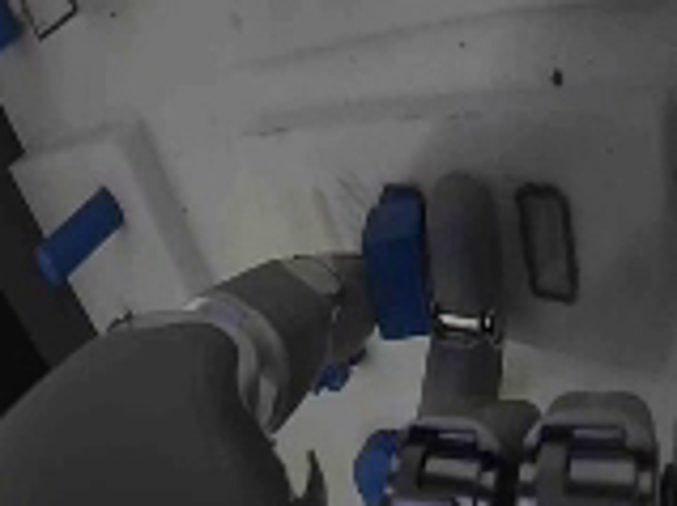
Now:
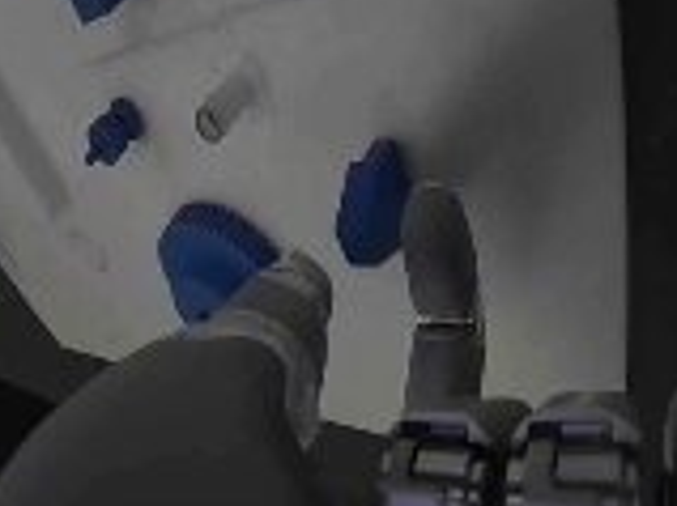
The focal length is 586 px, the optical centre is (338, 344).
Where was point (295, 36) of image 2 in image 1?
[572, 368]
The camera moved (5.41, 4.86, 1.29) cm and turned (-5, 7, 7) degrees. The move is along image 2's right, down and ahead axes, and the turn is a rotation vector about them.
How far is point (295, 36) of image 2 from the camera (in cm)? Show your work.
Match in image 1: (572, 368)
Lens distortion: too large to triangulate
Depth by eye ≈ 14.2 cm
